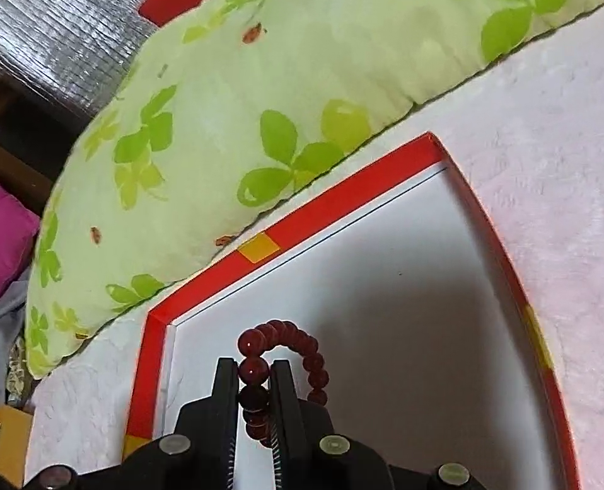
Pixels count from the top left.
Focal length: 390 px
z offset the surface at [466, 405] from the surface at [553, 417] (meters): 0.027
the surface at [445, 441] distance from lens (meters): 0.140
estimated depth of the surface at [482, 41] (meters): 0.220
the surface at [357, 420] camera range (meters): 0.169
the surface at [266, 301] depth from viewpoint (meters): 0.256
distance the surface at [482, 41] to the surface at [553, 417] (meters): 0.229
